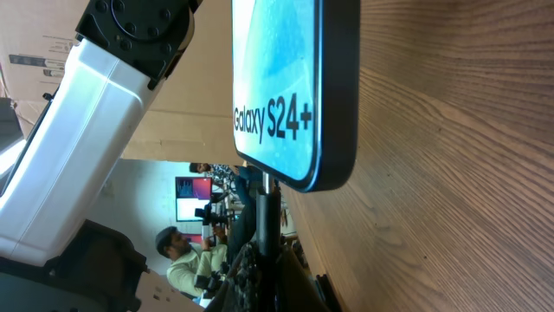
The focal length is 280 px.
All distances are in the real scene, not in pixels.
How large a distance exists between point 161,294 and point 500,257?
0.310 metres

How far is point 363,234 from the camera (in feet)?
1.347

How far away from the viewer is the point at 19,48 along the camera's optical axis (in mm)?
603

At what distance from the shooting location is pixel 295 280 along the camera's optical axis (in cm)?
6.6

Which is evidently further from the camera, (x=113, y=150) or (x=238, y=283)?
(x=113, y=150)

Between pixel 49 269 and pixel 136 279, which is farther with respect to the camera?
pixel 136 279

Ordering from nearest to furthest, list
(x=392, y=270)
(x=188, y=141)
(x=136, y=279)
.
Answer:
(x=136, y=279) < (x=392, y=270) < (x=188, y=141)

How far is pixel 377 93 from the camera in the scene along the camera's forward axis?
15.28 inches

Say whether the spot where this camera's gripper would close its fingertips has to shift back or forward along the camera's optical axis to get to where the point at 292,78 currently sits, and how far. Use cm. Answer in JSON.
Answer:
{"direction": "back", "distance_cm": 4.0}

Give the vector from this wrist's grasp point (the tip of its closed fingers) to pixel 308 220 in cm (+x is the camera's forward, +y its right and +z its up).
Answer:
(53.5, 7.7, -11.3)

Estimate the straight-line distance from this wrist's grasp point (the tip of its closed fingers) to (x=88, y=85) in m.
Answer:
0.181

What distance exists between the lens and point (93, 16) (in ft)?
0.588

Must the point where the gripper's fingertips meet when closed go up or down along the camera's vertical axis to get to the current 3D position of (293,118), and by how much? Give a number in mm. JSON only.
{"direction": "up", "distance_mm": 42}

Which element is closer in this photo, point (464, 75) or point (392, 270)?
point (464, 75)

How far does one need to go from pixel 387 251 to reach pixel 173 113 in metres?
0.621

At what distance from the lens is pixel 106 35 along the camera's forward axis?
0.601 ft

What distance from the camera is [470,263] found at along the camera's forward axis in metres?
0.243

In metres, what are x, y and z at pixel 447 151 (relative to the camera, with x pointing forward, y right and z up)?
(0.272, 0.168, 0.003)

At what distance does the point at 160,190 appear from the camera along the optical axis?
3507 millimetres

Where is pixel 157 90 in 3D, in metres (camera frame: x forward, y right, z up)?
(0.213, -0.089, 0.049)

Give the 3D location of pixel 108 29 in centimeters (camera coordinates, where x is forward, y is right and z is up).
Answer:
(18.2, -10.8, 8.1)

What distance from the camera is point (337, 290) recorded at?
0.481 m

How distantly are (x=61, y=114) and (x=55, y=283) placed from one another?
0.134 meters

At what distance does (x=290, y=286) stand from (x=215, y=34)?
2.408 feet

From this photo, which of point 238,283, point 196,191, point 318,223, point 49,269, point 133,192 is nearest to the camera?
point 238,283

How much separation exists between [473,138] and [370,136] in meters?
0.163

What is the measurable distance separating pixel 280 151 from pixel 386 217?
33.9cm
